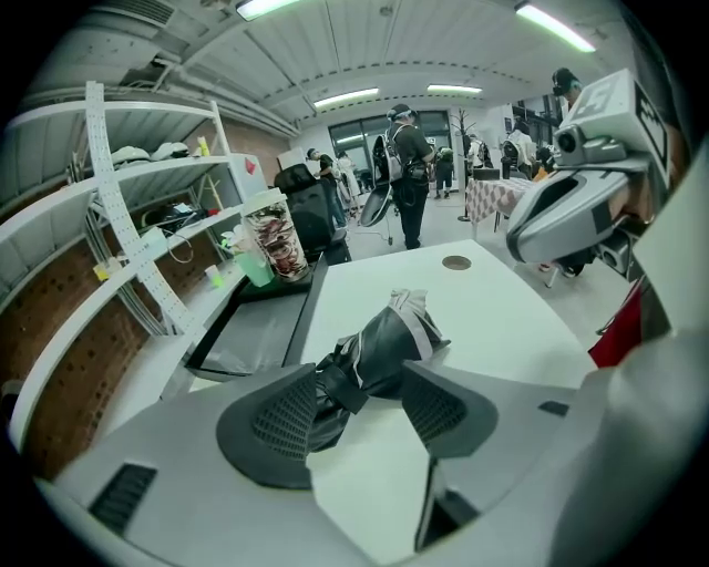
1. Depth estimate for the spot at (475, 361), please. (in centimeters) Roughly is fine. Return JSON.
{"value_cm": 16}
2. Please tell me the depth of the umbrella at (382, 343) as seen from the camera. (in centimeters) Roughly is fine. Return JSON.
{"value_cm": 15}
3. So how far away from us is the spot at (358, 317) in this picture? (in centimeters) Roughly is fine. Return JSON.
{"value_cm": 26}
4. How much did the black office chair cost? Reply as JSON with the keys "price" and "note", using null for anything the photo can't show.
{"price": null, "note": "The photo doesn't show what the chair cost."}
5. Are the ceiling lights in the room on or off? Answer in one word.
On
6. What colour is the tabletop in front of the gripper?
White
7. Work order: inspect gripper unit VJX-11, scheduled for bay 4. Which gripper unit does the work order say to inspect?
Unit VJX-11
